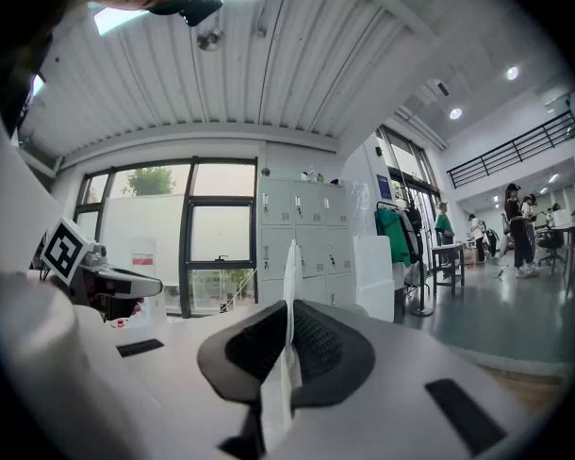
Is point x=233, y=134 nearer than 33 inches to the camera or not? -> No
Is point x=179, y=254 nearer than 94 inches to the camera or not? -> Yes
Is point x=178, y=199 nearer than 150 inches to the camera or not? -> Yes
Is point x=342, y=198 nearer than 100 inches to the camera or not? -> Yes
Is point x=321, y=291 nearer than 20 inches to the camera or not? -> No
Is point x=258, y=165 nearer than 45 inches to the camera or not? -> No
